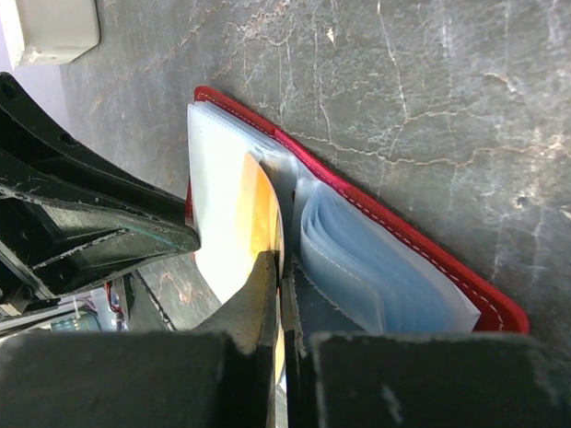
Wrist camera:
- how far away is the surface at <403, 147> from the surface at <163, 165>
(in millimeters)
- Just about 204 mm.
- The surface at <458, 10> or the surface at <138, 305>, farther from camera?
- Probably the surface at <138, 305>.
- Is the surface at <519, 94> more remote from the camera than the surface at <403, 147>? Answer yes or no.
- no
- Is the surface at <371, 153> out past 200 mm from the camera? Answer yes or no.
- no
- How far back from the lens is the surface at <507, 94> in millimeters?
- About 79 mm from the camera.
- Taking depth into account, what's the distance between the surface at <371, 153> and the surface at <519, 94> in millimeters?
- Around 42 mm.
